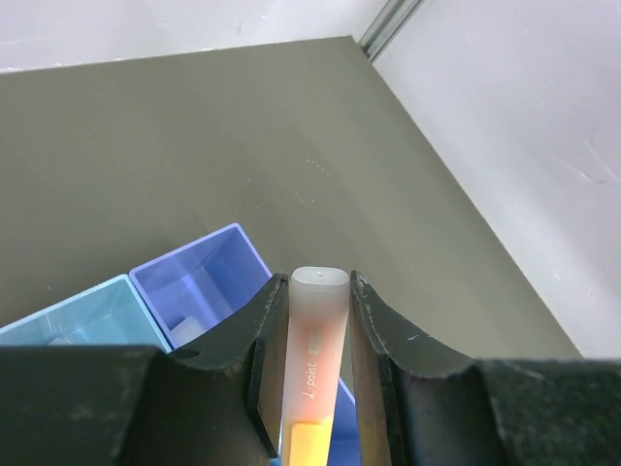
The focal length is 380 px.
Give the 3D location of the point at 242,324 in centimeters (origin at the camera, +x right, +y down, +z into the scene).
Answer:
(-1.8, 2.2, 9.2)

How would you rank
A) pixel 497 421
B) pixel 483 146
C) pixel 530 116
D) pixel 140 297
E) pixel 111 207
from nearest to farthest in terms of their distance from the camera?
pixel 497 421 < pixel 140 297 < pixel 111 207 < pixel 530 116 < pixel 483 146

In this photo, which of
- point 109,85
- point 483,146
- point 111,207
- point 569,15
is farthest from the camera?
point 483,146

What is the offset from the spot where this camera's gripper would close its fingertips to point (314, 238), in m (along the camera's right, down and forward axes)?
(-0.001, -0.015, 0.213)

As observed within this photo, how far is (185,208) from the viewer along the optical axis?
310 mm

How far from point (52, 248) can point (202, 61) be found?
0.236m

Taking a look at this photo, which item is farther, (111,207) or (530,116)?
(530,116)

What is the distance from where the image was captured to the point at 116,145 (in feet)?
0.994

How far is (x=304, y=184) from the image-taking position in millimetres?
384

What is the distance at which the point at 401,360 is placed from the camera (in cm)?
6.8

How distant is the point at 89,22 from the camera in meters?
0.290

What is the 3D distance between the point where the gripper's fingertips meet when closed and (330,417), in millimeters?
66

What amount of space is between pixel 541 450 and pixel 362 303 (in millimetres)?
79

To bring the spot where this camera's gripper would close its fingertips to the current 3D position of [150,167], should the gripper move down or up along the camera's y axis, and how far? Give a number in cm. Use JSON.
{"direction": "up", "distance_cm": 7.3}

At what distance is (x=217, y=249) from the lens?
26.8 centimetres

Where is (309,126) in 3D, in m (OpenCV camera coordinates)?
(-0.007, -0.119, 0.423)

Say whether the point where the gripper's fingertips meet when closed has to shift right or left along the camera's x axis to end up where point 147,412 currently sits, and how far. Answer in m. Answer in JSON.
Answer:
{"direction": "left", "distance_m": 0.017}

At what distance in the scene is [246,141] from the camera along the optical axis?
1.216 feet

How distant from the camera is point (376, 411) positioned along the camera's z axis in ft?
0.215

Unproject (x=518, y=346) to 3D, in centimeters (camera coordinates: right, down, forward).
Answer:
(24.1, 13.4, 44.6)

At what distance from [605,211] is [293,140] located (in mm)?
402

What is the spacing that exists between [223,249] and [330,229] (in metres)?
0.139

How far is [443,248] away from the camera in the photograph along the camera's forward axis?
0.453 m

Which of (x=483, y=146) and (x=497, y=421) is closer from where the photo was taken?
(x=497, y=421)

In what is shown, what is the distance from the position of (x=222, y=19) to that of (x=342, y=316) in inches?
13.65

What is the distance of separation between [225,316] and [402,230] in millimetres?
228

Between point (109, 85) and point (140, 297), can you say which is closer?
point (140, 297)
